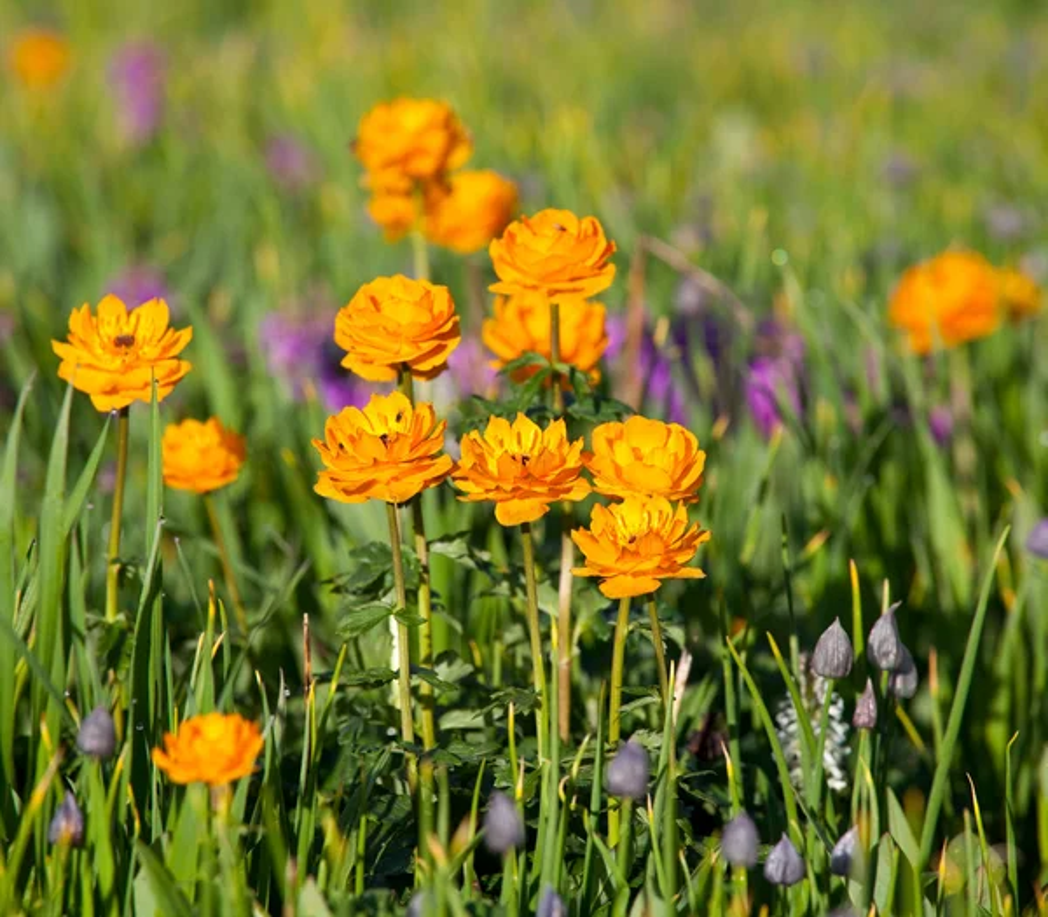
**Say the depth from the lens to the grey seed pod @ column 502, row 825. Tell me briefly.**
About 24.6 inches.

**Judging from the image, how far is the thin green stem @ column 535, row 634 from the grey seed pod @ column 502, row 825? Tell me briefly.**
Close to 4.1 inches.

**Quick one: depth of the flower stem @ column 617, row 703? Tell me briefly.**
It's about 27.9 inches away.

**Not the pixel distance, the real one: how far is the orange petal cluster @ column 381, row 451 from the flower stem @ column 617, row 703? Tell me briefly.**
5.2 inches

